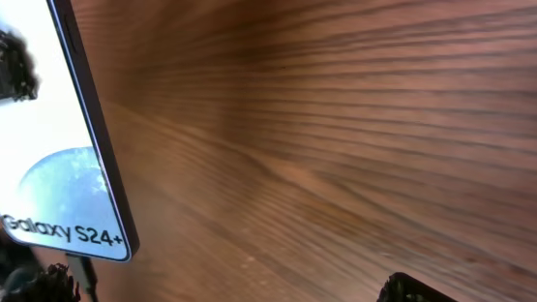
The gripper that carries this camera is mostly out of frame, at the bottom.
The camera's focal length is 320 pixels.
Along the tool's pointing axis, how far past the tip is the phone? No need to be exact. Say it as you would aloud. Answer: forty millimetres
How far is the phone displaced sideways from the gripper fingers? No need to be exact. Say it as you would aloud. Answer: left: seventy-six millimetres
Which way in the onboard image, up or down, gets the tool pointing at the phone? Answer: up
